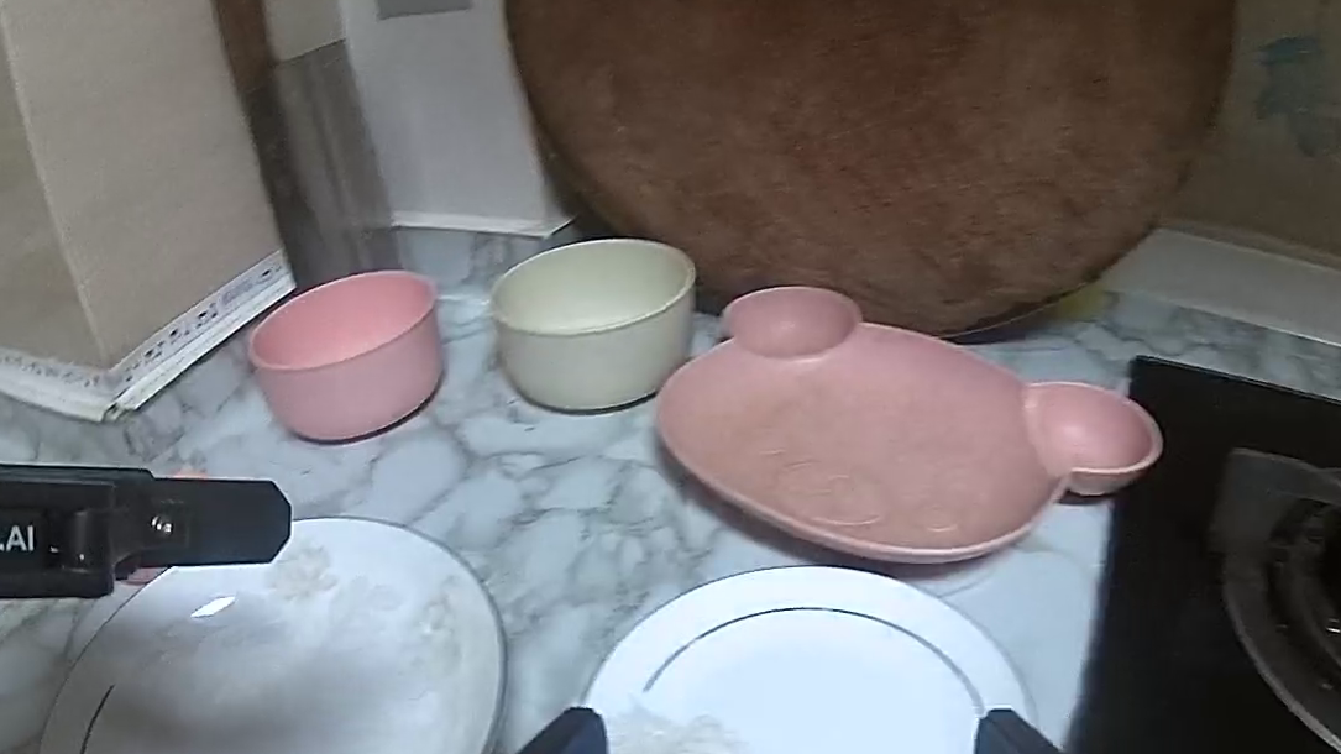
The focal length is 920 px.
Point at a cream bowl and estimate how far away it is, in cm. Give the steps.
Position in the image: (590, 336)
Edge pixels: (496, 327), (691, 327)
Span in pixels = 691 - 496 = 195 px
Physical span: about 10.3 cm
Distance from the camera = focal length * physical span / span in pixels = 920 * 10.3 / 195 = 48.6 cm
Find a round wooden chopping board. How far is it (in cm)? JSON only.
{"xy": [869, 16], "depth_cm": 41.0}
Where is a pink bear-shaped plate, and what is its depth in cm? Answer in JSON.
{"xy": [889, 449], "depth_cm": 45.5}
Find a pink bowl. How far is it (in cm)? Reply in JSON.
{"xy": [350, 370], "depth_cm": 43.7}
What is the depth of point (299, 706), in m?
0.329
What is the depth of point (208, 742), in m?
0.305
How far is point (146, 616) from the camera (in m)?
0.336
